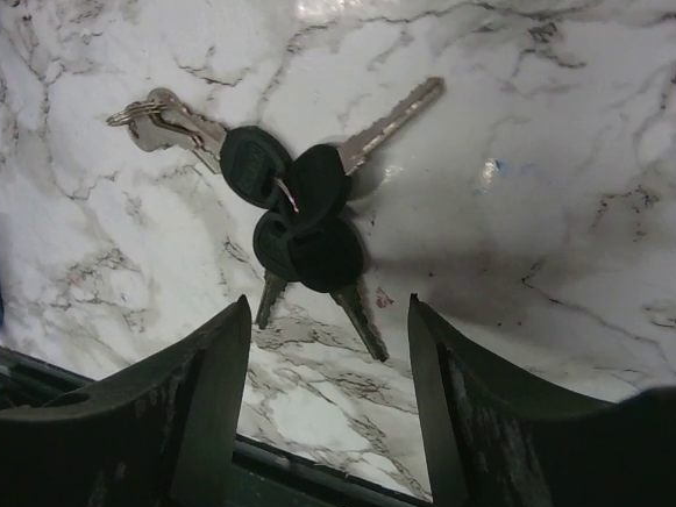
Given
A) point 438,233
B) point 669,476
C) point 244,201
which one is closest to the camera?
point 669,476

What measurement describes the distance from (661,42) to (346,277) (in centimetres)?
10.7

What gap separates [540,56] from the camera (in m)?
0.105

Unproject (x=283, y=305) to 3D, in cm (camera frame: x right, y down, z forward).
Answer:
(-2.3, 2.2, 19.4)

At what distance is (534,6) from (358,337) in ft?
0.406

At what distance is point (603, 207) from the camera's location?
0.371 ft

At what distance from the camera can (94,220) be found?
24.1 cm

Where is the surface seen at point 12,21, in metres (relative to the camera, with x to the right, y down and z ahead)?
(-0.142, -0.101, 0.200)

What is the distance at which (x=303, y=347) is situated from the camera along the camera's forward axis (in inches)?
7.87

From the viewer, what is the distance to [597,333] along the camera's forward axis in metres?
0.129

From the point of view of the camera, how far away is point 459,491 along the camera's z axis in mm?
86

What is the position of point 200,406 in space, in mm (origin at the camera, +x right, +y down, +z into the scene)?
(-30, 33, 99)

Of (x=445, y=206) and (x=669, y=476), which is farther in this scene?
(x=445, y=206)

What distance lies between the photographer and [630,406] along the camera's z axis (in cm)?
3.9

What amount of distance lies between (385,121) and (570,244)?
62mm

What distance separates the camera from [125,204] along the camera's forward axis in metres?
0.220

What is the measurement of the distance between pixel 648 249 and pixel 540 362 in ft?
0.161

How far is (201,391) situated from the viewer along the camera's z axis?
0.100m

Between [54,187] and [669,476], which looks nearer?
[669,476]

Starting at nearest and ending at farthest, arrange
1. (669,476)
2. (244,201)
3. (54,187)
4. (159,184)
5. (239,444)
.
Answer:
1. (669,476)
2. (244,201)
3. (159,184)
4. (54,187)
5. (239,444)

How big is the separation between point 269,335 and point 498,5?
0.157 meters

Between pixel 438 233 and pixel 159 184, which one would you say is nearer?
pixel 438 233

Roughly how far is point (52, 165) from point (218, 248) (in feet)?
0.369
